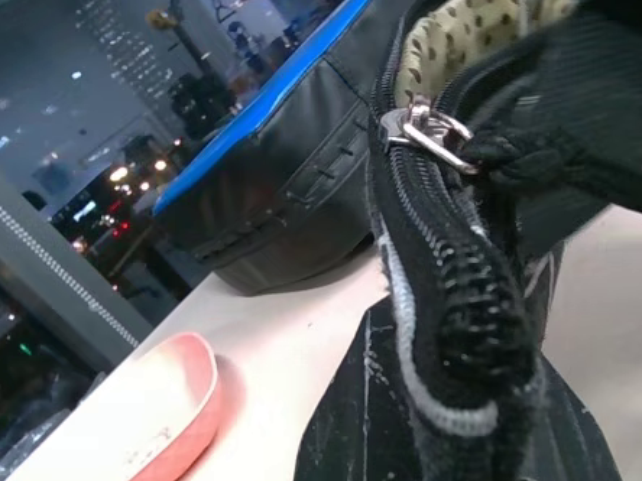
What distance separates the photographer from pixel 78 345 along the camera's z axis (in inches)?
36.69

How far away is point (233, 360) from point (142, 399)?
0.074 m

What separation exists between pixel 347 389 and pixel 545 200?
0.119 ft

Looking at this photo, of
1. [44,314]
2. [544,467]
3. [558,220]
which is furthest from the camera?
[44,314]

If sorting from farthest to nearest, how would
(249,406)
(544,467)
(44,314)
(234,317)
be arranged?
(44,314) → (234,317) → (249,406) → (544,467)

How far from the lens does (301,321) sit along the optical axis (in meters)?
0.404

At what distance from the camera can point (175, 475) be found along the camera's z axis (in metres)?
0.330

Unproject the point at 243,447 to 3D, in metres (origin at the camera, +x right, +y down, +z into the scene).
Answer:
(-0.043, 0.116, 0.318)

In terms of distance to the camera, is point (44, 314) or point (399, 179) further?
point (44, 314)

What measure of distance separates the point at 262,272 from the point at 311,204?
96 mm

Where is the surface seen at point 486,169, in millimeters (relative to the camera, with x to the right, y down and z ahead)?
(21, -9, 71)

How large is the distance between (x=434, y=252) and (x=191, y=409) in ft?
1.208

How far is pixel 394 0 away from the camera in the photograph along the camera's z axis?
484 millimetres

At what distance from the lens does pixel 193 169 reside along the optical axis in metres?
0.511

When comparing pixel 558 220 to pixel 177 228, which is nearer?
pixel 558 220

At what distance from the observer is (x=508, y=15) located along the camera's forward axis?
129 mm

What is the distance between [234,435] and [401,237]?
0.988ft

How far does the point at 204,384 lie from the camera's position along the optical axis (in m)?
0.401

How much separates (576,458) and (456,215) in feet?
0.100

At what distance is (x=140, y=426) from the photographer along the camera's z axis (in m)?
0.409

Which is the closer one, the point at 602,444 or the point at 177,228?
the point at 602,444

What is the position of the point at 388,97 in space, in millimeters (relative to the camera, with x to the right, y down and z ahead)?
(11, -23, 95)

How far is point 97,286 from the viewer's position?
894 mm
